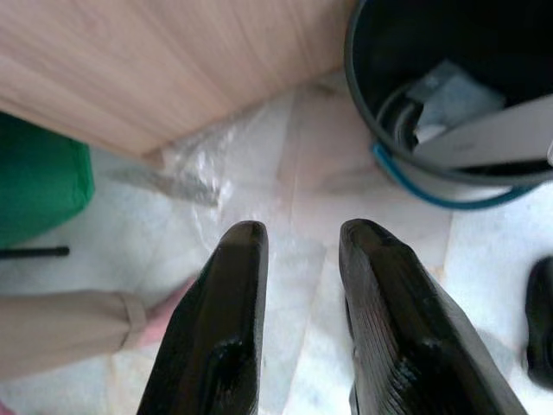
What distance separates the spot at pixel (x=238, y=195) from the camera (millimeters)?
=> about 697 mm
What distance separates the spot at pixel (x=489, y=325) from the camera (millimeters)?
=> about 560 mm
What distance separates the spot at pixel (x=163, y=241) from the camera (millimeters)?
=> about 748 mm
